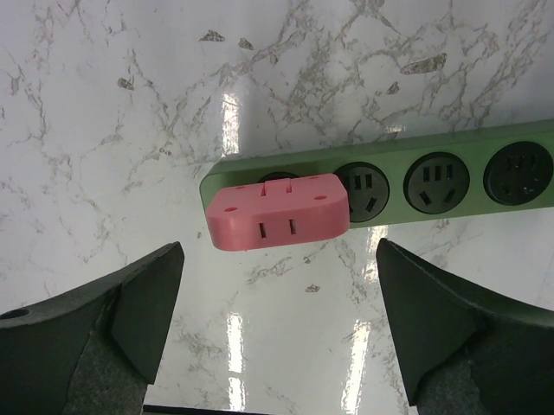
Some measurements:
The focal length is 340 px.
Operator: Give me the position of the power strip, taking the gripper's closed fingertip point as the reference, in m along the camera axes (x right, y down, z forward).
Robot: [0.111, -0.046, 0.039]
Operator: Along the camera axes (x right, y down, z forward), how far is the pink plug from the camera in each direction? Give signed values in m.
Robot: [0.000, 0.001, 0.142]
